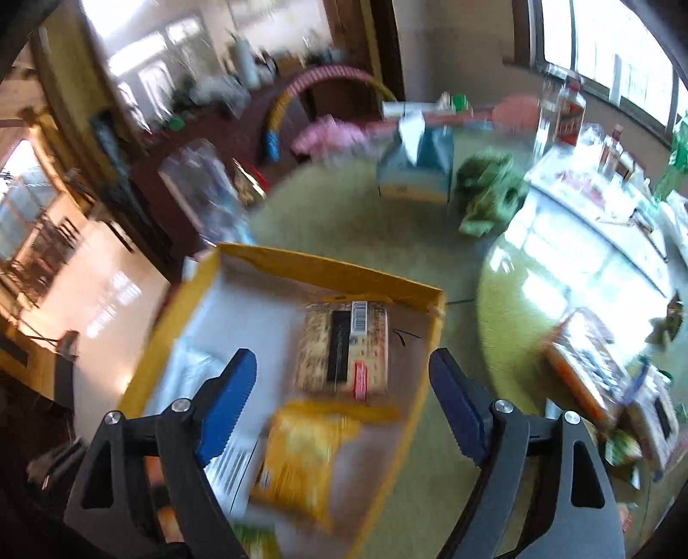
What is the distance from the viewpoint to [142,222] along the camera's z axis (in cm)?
90.5

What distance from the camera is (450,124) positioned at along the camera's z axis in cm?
45.1

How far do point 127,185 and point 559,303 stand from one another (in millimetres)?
1322

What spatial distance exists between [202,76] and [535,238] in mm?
1320

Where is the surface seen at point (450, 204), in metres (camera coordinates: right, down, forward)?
(0.133, -0.097, 0.294)

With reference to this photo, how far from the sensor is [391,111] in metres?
0.546

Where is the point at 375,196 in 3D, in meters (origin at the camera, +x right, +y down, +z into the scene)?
(0.043, -0.114, 0.330)

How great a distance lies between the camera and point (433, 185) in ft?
0.910

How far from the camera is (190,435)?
0.200ft

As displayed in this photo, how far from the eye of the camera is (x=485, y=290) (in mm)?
231

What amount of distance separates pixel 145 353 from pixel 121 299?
200.5cm

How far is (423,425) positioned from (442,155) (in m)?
0.291

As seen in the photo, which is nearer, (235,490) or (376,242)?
(235,490)

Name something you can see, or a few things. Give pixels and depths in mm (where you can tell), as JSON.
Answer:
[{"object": "yellow-rimmed tray", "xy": [327, 262], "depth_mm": 216}, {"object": "tall clear glass", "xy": [207, 189]}, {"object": "tissue box", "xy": [415, 172], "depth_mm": 273}, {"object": "yellow bag", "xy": [305, 456], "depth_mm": 143}, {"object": "green cloth", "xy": [490, 194], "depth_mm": 251}]

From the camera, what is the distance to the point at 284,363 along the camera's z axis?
212mm

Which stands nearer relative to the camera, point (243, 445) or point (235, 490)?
point (235, 490)

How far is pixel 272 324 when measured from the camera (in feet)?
0.772
